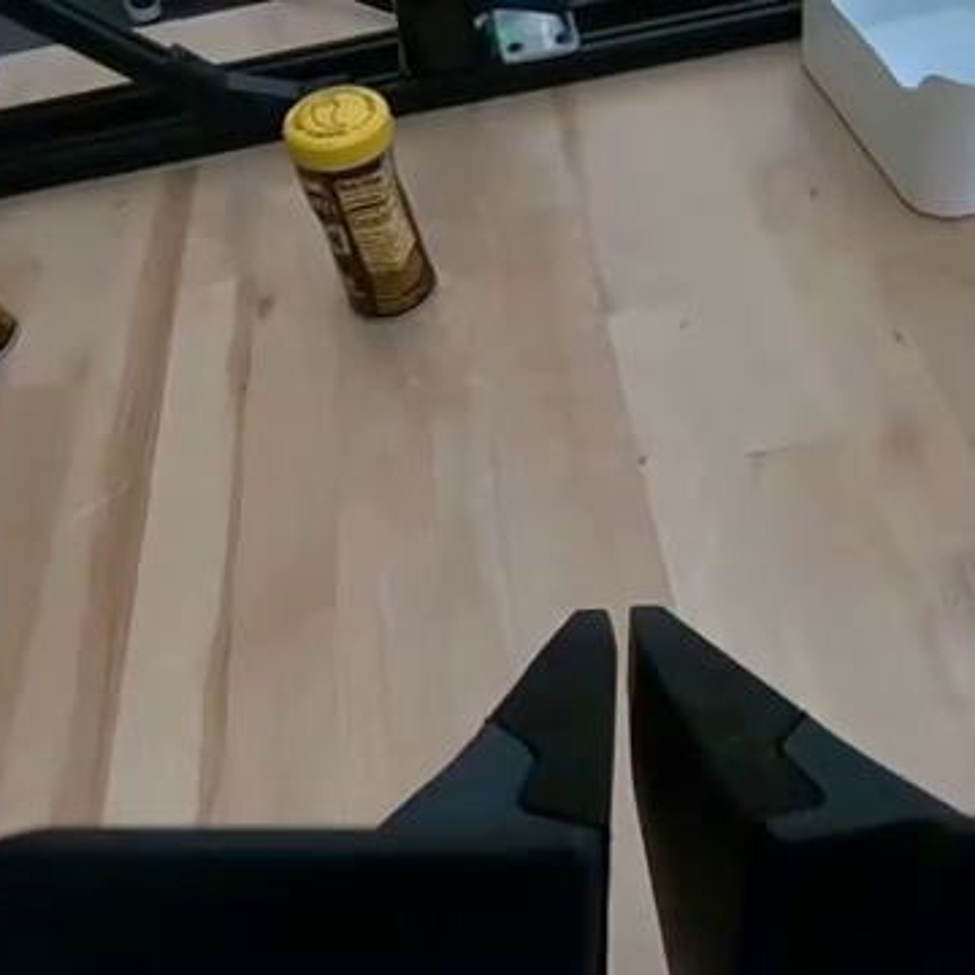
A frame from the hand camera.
To slide the yellow-lidded jar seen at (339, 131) toward the centre of the photo, which side of it should you push on, right or left?

Left.

Suppose the yellow-lidded jar gets flicked horizontally so it leaves the picture as soon as possible. Does it go right or left?

Left.

